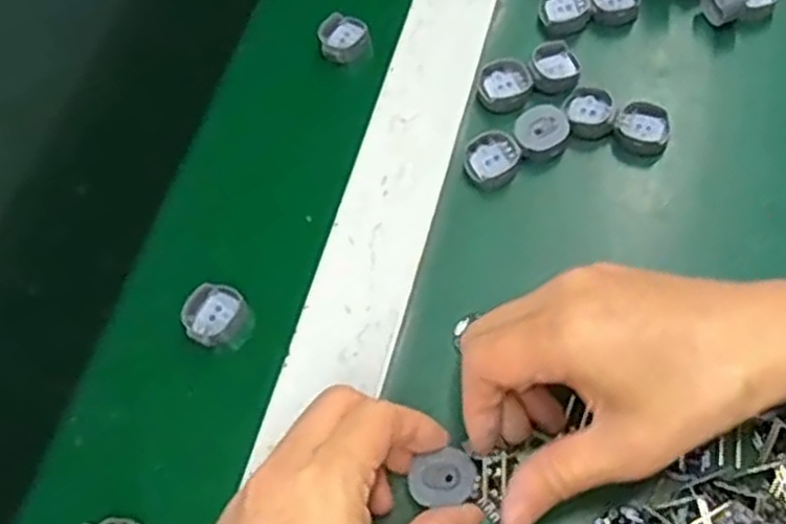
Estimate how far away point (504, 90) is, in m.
0.44
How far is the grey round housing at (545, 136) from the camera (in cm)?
42.8
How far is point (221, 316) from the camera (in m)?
0.39
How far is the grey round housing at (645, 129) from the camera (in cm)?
43.1
